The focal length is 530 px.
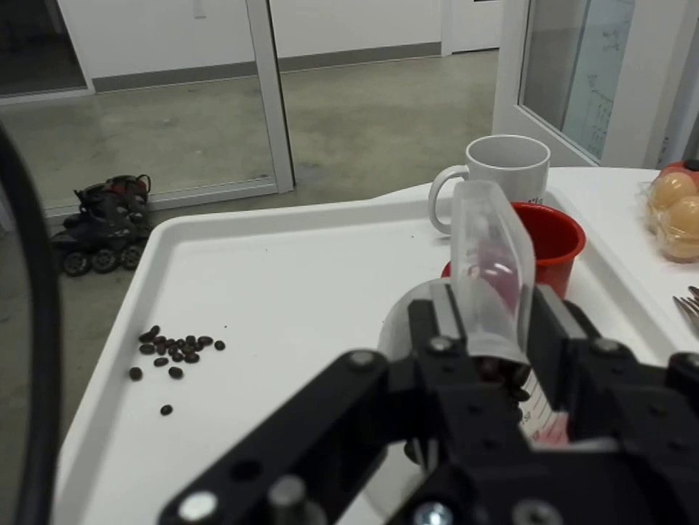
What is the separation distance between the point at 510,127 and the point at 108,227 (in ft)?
4.829

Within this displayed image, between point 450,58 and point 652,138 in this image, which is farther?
point 450,58

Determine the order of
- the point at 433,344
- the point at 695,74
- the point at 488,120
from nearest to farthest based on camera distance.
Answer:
the point at 433,344 < the point at 695,74 < the point at 488,120

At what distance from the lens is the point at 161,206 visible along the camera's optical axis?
2126 millimetres

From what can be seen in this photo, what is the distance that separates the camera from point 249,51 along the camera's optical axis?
211.0 cm

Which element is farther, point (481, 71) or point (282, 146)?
point (481, 71)

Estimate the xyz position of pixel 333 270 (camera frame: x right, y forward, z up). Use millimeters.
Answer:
(-16, 537, -8)

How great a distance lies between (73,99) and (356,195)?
78.09 inches

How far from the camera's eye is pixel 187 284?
541 millimetres

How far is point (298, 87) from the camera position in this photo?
321.6cm

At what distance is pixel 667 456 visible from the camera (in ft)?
0.272

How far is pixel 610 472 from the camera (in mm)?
88

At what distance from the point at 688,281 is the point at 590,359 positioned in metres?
0.440

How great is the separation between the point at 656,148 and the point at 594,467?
125.5 cm

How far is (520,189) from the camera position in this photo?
486mm

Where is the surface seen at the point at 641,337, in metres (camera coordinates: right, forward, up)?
(0.239, 0.423, -0.061)

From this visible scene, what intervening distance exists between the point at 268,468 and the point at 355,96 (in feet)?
10.171

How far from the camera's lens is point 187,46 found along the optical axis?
2.521 m

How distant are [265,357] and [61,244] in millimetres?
1679

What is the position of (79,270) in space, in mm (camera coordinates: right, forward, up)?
(-891, 1848, -28)

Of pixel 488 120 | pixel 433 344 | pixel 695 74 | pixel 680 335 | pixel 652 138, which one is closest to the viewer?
pixel 433 344

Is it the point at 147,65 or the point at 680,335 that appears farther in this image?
the point at 147,65

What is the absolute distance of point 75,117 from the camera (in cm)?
288.8
